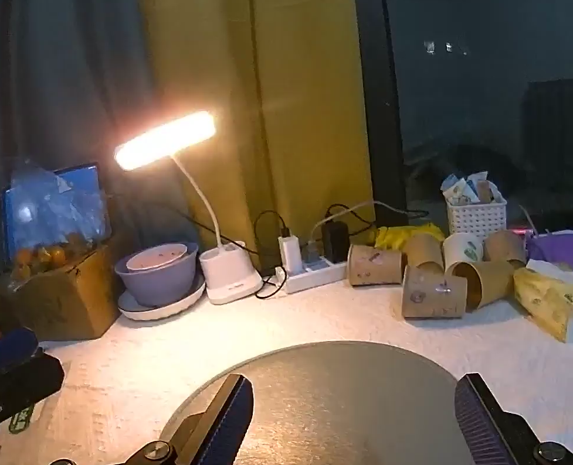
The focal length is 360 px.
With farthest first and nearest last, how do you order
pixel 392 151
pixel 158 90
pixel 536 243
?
pixel 392 151
pixel 158 90
pixel 536 243

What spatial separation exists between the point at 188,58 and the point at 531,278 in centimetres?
61.4

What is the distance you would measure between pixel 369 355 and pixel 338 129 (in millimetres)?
384

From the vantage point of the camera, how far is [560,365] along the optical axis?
11.02 inches

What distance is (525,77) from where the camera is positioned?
639mm

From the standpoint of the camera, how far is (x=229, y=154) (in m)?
0.611

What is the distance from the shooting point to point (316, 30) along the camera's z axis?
53.2cm

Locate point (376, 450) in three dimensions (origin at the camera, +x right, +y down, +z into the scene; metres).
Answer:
(0.069, 0.182, 0.254)

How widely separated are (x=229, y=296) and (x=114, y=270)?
236mm

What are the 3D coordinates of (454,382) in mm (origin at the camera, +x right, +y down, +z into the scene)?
(166, 149, 310)

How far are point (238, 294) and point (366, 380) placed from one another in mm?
321

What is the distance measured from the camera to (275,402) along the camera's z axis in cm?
34.4

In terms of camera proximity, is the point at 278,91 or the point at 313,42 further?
the point at 278,91

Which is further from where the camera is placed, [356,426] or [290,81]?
[290,81]

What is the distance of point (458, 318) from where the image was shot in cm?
42.4

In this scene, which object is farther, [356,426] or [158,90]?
[158,90]

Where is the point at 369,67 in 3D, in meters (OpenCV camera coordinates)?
(0.142, -0.317, 0.621)

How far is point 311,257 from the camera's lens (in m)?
0.658

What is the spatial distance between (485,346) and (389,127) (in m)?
0.450

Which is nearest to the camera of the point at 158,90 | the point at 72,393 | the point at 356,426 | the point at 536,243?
the point at 356,426

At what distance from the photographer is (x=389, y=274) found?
546 millimetres

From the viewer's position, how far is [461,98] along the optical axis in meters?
0.651

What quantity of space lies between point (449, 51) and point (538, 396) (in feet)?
2.158
